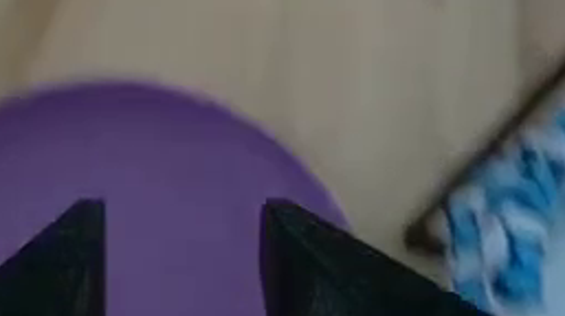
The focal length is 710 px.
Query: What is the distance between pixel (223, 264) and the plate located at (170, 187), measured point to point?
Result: 41 millimeters
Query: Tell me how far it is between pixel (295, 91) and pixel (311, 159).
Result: They're about 40 millimeters apart.
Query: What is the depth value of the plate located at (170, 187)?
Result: Around 315 millimeters.
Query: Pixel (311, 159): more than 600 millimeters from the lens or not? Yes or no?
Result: No
